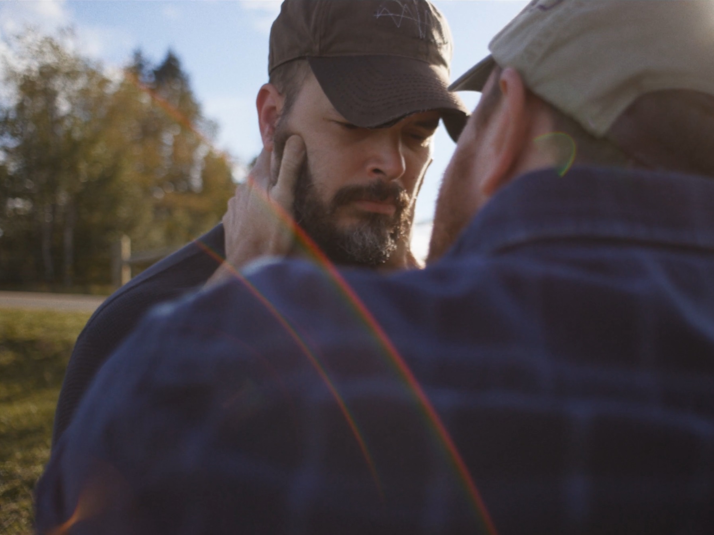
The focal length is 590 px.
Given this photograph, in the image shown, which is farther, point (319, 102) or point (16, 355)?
point (16, 355)

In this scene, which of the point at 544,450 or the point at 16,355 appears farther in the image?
the point at 16,355

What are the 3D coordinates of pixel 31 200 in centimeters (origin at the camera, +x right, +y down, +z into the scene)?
(-1450, -299, 2751)

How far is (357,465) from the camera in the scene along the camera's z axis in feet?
2.07

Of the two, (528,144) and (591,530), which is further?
(528,144)

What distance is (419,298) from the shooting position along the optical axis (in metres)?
0.67

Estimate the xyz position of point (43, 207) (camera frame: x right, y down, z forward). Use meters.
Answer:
(-13.96, -2.70, 27.46)

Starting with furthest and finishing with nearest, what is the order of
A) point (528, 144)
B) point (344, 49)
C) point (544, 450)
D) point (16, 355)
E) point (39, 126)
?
point (39, 126) → point (16, 355) → point (344, 49) → point (528, 144) → point (544, 450)

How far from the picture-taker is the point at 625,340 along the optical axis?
0.63m

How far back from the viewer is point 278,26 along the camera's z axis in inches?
101

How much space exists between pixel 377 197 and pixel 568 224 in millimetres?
1727

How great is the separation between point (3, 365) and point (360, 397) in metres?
6.49

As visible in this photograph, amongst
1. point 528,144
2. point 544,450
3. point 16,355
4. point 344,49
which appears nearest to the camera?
point 544,450

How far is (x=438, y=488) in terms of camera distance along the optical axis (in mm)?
623

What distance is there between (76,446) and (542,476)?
52 cm

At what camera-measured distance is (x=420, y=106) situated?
2.20 m

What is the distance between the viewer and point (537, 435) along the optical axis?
2.02ft

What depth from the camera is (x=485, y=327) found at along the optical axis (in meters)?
0.64

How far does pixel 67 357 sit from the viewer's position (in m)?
6.48

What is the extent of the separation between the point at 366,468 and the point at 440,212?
2.11ft

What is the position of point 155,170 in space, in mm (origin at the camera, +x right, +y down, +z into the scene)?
(-12078, -5851, 36639)

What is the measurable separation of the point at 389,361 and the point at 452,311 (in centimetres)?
9

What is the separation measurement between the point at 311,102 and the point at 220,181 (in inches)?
1456
